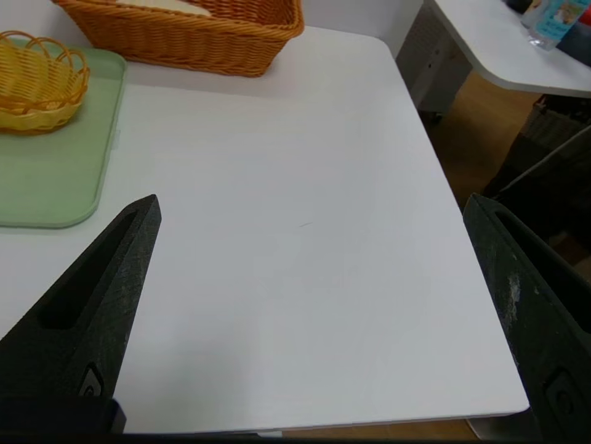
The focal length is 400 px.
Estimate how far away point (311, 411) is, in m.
0.31
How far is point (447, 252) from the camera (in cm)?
43.4
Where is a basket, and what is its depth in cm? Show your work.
Pixel: (228, 44)
Opposite edges: (88, 38), (290, 38)
Size in pixels = 290 − 88 = 202 px
Physical size ≈ 24.3 cm
Distance from the camera = focal length × physical size / size in pixels = 400 × 24.3 / 202 = 48.1 cm
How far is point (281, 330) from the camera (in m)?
0.34
